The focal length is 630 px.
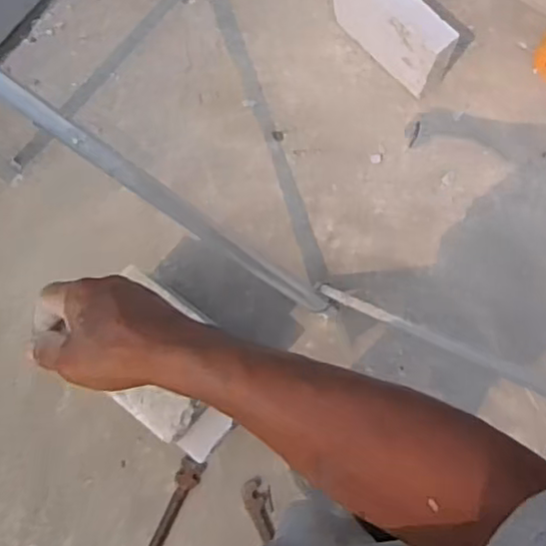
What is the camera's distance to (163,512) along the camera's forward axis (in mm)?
1325

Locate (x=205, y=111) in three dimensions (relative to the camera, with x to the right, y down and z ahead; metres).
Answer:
(-0.158, -0.396, 1.512)

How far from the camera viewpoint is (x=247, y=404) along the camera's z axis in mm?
372

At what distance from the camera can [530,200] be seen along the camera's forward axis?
55.89 inches

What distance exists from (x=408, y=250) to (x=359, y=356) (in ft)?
0.866

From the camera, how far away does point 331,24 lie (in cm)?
152.0

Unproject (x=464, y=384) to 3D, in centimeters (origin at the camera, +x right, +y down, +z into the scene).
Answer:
(40.8, 22.9, 133.1)

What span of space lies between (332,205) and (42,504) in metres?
0.871

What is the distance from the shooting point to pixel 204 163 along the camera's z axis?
1475 millimetres

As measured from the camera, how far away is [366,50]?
4.845 feet

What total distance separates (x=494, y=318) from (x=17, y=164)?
1.166 m

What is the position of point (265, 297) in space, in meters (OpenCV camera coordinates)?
(-0.010, 0.045, 1.355)

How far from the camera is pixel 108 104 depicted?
1525 mm

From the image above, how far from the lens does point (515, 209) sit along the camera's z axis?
1.425m

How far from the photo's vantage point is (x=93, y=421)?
4.537 ft
